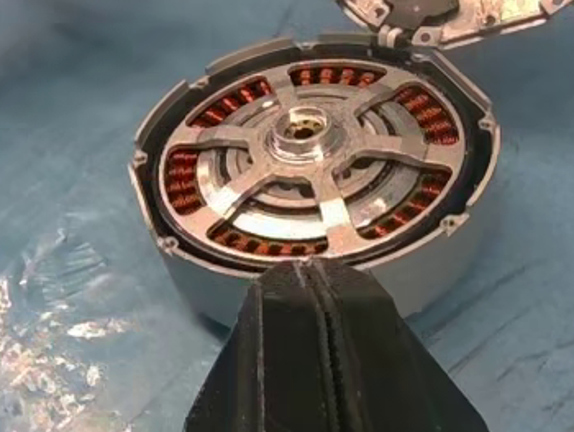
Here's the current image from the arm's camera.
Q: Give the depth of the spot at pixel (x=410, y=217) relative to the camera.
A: Approximately 6.3 inches.
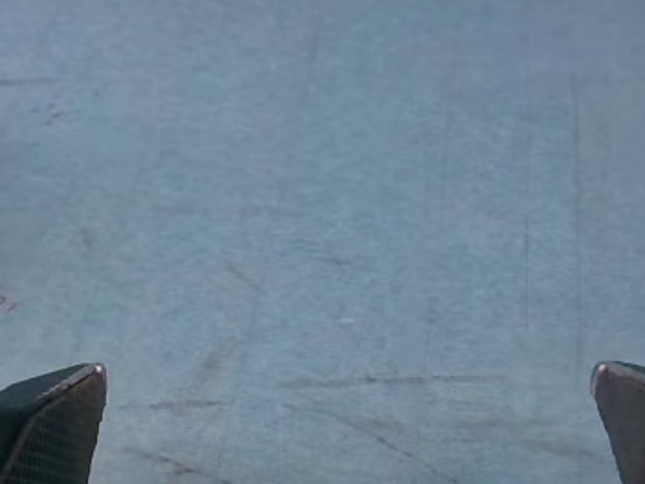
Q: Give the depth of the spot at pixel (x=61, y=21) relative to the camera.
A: Approximately 8.9 inches.
